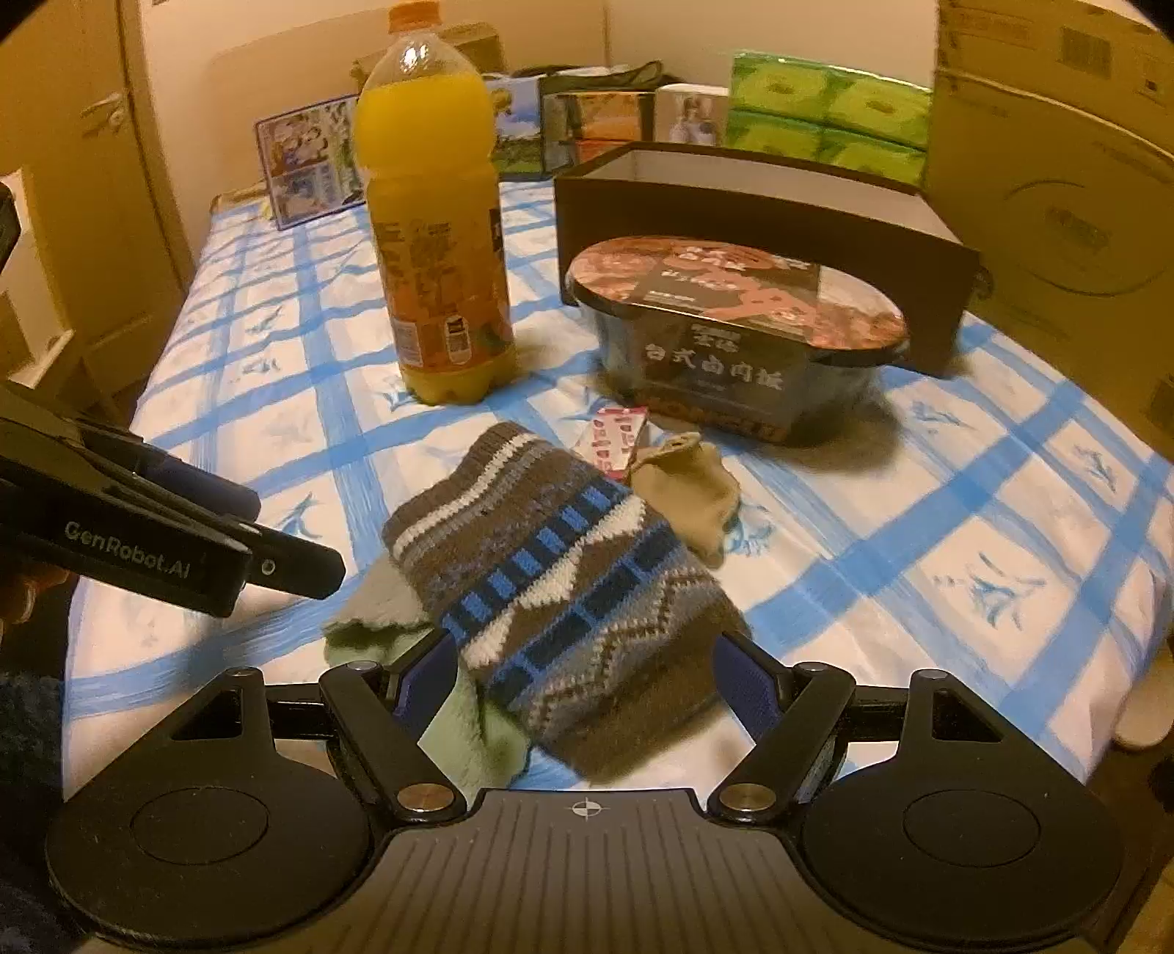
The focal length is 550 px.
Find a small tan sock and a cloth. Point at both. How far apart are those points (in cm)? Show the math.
Small tan sock: at (682, 478), depth ≈ 26.4 cm
Cloth: at (585, 617), depth ≈ 19.6 cm
Gap in the image plane ≈ 7.1 cm
Depth gap = 26.4 - 19.6 = 6.8 cm
Straight-line distance = √(gap in the image plane² + depth gap²) = √(7.1² + 6.8²) = 9.8 cm
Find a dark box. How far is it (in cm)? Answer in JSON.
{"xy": [866, 227], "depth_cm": 32.2}
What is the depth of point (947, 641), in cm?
21.7
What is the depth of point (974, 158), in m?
0.37
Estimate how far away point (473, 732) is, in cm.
19.3
